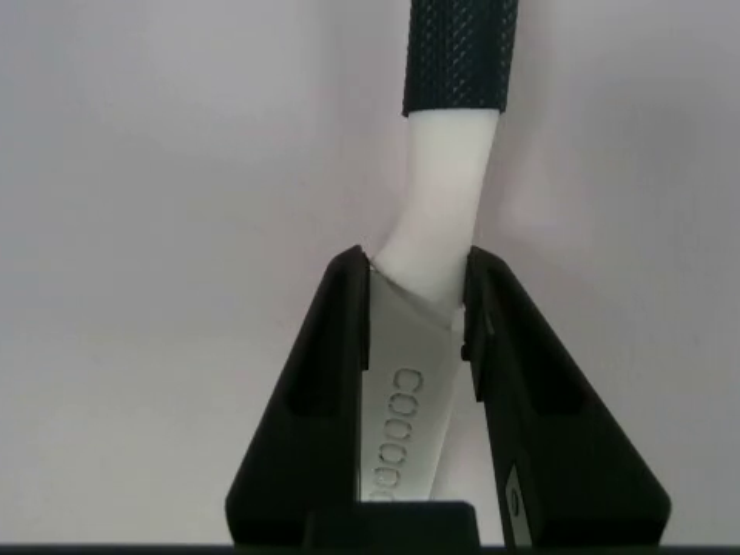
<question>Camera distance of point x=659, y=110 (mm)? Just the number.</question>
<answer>122</answer>
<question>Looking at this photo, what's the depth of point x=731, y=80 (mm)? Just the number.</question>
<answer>118</answer>
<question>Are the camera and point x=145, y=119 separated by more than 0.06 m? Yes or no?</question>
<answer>yes</answer>
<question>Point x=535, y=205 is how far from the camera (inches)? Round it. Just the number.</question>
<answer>5</answer>
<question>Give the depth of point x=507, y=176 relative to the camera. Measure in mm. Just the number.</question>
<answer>130</answer>
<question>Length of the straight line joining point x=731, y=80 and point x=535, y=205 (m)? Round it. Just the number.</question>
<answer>0.05</answer>
